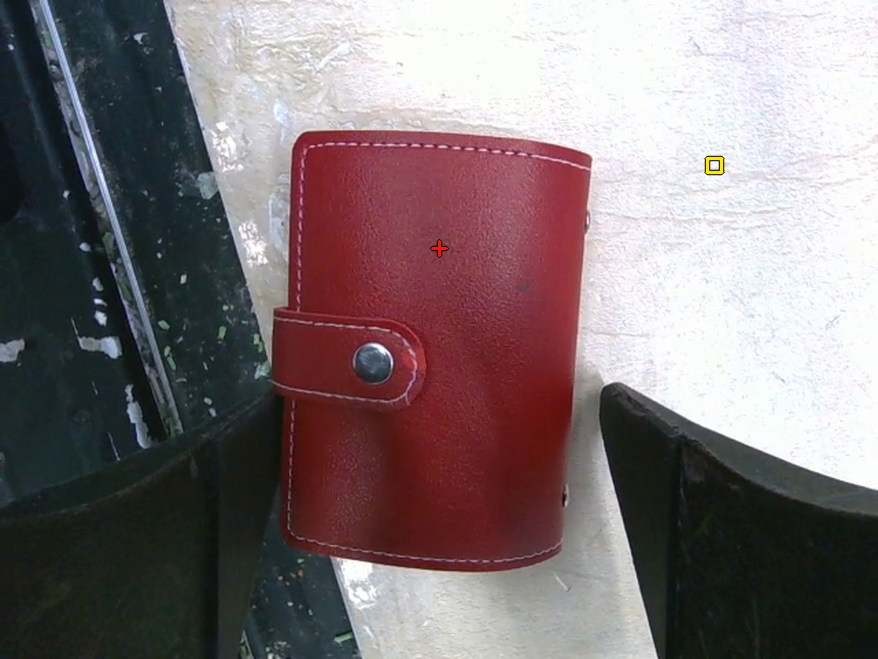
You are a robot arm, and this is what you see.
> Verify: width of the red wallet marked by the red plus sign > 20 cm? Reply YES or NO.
NO.
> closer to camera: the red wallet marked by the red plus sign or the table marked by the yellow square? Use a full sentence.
Between the red wallet marked by the red plus sign and the table marked by the yellow square, the one closer to the camera is the red wallet.
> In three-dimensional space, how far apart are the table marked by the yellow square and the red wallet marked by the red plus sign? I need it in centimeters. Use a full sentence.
From the table marked by the yellow square to the red wallet marked by the red plus sign it is 8.5 cm.
